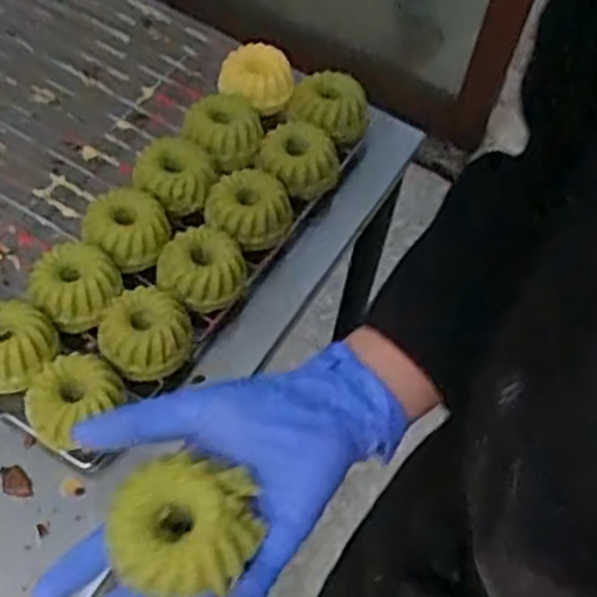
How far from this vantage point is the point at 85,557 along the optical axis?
39.2cm

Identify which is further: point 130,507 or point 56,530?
point 56,530

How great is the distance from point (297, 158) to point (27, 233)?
22.4 cm

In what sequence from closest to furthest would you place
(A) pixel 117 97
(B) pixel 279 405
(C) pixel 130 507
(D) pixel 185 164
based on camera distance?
(C) pixel 130 507 → (B) pixel 279 405 → (D) pixel 185 164 → (A) pixel 117 97

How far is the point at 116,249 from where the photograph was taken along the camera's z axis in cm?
64.6

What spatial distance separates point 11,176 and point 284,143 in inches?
9.03

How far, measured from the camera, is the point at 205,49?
81.4 cm

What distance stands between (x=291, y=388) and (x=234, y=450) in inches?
1.64

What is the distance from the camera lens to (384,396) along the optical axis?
1.395ft

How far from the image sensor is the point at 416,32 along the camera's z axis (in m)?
1.97

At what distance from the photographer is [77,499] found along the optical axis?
592mm

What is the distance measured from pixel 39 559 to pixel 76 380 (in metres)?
0.12

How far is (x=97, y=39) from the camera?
800mm

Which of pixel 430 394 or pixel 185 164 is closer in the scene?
pixel 430 394

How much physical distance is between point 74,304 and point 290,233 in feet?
0.61

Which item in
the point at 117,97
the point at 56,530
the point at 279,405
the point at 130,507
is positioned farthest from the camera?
the point at 117,97

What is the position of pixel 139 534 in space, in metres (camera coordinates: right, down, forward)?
(-0.069, 0.102, 0.367)

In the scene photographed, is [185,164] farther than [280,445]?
Yes

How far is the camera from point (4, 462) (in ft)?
1.97

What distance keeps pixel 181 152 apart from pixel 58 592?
40.7 centimetres

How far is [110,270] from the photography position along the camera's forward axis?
0.64 m

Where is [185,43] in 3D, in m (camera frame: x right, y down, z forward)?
(-0.106, -0.237, 0.815)

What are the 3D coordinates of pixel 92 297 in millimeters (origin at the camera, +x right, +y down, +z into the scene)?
(-150, -1, 629)
